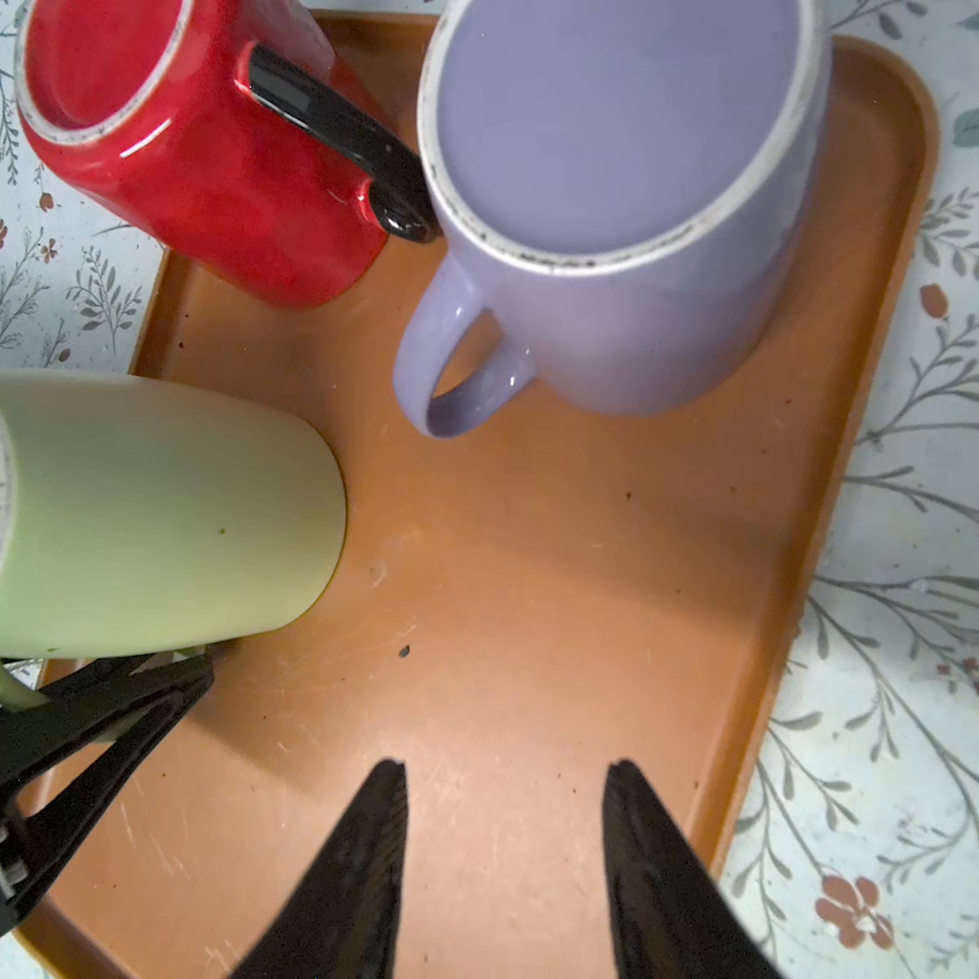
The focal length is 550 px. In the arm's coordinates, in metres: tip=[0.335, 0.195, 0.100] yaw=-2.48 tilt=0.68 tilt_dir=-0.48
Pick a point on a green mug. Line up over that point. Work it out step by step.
Green mug: pixel (135, 518)
Going straight down, the gripper lands at: (586, 685)
Gap right in the picture: about -0.099 m
Gap up in the picture: about 0.047 m
Picture right, in the arm's axes = (cos(yaw), sin(yaw)) = (cos(-2.48), sin(-2.48)) = (-0.789, -0.614)
Picture up, in the arm's axes = (-sin(yaw), cos(yaw)) = (0.614, -0.789)
Move = gap right * picture right + gap up * picture up = -0.099 * (-0.789, -0.614) + 0.047 * (0.614, -0.789) = (0.107, 0.024) m
Goal = tip + move = (0.335, 0.195) + (0.107, 0.024) = (0.442, 0.219) m
Length of the move = sqrt(0.107^2 + 0.024^2) = 0.110 m
Lined up already (within 0.02 m)? 0.110 >= 0.02, so no
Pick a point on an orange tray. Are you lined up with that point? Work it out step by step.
Orange tray: pixel (586, 606)
Going straight down, the gripper lands at: (586, 685)
Gap right in the picture: about 0.000 m
Gap up in the picture: about 0.023 m
Picture right, in the arm's axes = (cos(yaw), sin(yaw)) = (cos(-2.48), sin(-2.48)) = (-0.789, -0.614)
Picture up, in the arm's axes = (-sin(yaw), cos(yaw)) = (0.614, -0.789)
Move = gap right * picture right + gap up * picture up = 0.000 * (-0.789, -0.614) + 0.023 * (0.614, -0.789) = (0.014, -0.018) m
Goal = tip + move = (0.335, 0.195) + (0.014, -0.018) = (0.349, 0.177) m
Length of the move = sqrt(0.014^2 + (-0.018)^2) = 0.023 m
Lined up (within 0.02 m)? 0.023 >= 0.02, so no
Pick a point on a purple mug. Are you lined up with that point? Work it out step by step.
Purple mug: pixel (618, 124)
Going straight down, the gripper lands at: (586, 685)
Gap right in the picture: about 0.023 m
Gap up in the picture: about 0.111 m
Picture right, in the arm's axes = (cos(yaw), sin(yaw)) = (cos(-2.48), sin(-2.48)) = (-0.789, -0.614)
Picture up, in the arm's axes = (-sin(yaw), cos(yaw)) = (0.614, -0.789)
Move = gap right * picture right + gap up * picture up = 0.023 * (-0.789, -0.614) + 0.111 * (0.614, -0.789) = (0.050, -0.102) m
Goal = tip + move = (0.335, 0.195) + (0.050, -0.102) = (0.385, 0.093) m
Length of the move = sqrt(0.050^2 + (-0.102)^2) = 0.114 m
Lined up (within 0.02 m)? 0.114 >= 0.02, so no
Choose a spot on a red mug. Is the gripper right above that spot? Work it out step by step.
Red mug: pixel (150, 86)
Going straight down, the gripper lands at: (586, 685)
Gap right in the picture: about -0.091 m
Gap up in the picture: about 0.147 m
Picture right, in the arm's axes = (cos(yaw), sin(yaw)) = (cos(-2.48), sin(-2.48)) = (-0.789, -0.614)
Picture up, in the arm's axes = (-sin(yaw), cos(yaw)) = (0.614, -0.789)
Move = gap right * picture right + gap up * picture up = -0.091 * (-0.789, -0.614) + 0.147 * (0.614, -0.789) = (0.162, -0.060) m
Goal = tip + move = (0.335, 0.195) + (0.162, -0.060) = (0.497, 0.135) m
Length of the move = sqrt(0.162^2 + (-0.060)^2) = 0.173 m
Lined up (within 0.02 m)? 0.173 >= 0.02, so no
